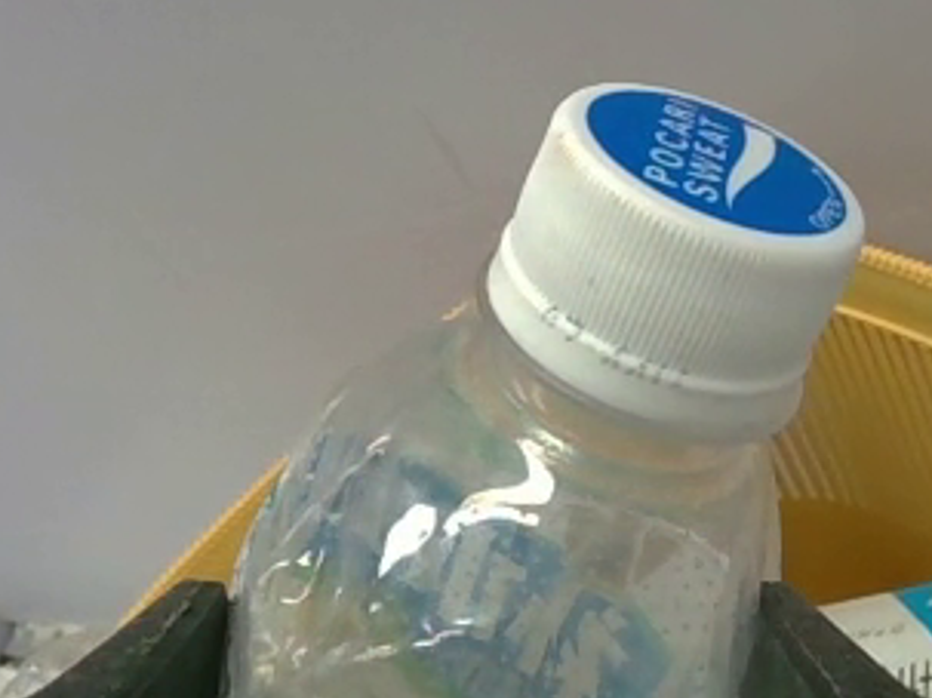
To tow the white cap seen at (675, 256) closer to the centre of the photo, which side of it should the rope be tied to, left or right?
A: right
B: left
B
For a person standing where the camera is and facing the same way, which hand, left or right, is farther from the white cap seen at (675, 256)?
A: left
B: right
A
